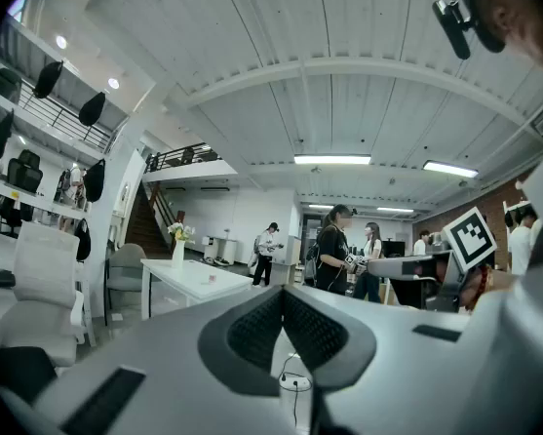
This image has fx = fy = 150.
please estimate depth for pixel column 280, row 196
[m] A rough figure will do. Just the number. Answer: 4.39
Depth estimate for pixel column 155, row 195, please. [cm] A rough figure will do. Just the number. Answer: 470
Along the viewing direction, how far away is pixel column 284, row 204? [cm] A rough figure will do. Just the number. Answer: 430
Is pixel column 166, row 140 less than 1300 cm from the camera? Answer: yes
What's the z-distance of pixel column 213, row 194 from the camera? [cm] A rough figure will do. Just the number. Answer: 519
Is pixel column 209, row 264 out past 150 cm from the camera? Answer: yes
